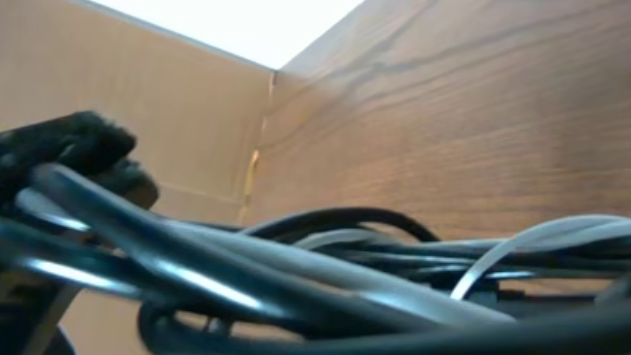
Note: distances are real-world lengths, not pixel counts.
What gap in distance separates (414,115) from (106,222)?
377 mm

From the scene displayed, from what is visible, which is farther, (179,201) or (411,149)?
(179,201)

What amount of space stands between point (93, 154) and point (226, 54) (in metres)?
0.724

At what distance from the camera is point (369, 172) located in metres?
0.485

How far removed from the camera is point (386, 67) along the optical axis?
0.512 metres

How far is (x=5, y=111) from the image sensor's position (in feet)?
2.244

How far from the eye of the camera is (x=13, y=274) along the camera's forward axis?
0.321 ft

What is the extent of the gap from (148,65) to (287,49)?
0.643ft

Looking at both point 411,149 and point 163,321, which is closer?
point 163,321

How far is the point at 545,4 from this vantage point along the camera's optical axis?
1.095 feet

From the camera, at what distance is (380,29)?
0.546 meters

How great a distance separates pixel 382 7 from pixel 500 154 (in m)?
0.281

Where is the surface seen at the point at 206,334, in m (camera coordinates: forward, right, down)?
(0.075, -0.015, 0.022)

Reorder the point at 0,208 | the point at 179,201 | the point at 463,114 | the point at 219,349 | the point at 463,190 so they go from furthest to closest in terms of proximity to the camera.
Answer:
the point at 179,201, the point at 463,114, the point at 463,190, the point at 0,208, the point at 219,349

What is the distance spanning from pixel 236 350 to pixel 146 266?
0.069 feet

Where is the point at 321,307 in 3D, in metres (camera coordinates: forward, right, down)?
(0.074, 0.001, 0.018)

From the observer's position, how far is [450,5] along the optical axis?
1.436 feet

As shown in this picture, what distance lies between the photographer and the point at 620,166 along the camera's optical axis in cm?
25.2

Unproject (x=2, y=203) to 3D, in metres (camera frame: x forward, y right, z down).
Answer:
(0.104, -0.060, 0.005)

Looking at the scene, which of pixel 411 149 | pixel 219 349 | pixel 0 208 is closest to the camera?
pixel 219 349

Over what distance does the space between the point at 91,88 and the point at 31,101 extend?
0.073 metres

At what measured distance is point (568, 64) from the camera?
0.302 meters

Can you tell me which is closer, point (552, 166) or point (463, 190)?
point (552, 166)
